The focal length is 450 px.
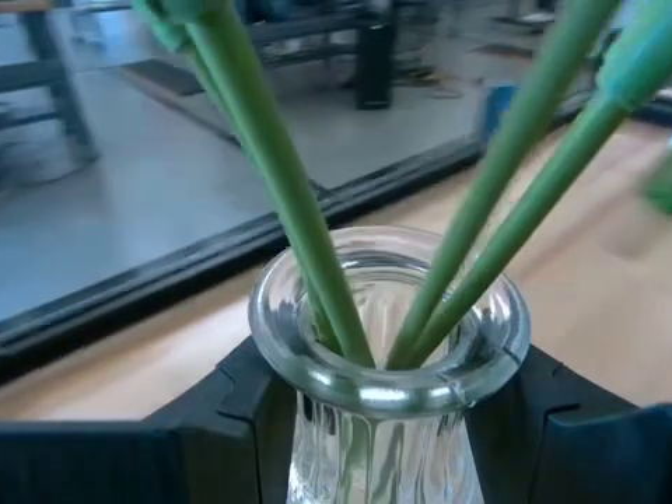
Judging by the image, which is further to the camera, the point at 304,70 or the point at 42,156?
the point at 304,70

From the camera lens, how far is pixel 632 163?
1.673 ft

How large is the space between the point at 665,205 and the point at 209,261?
412 millimetres

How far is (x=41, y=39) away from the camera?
109.30 inches

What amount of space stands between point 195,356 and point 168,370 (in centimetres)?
1.8

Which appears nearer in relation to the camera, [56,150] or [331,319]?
[331,319]

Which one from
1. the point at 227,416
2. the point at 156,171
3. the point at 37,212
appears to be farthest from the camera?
the point at 156,171

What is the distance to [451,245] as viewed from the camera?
76 millimetres

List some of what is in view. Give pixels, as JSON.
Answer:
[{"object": "clear glass vase", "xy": [384, 346]}]

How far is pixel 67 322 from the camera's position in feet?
0.95

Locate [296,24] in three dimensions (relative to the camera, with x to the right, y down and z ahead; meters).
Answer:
(-0.304, -1.732, 3.460)

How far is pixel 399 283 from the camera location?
116mm

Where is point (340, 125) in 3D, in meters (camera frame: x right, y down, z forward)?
(0.036, -0.950, 3.423)

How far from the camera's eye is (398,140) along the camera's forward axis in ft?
10.29

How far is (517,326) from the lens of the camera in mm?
82

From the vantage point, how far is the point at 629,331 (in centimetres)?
29.4

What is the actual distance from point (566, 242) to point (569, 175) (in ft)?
1.16

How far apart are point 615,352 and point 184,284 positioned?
290mm
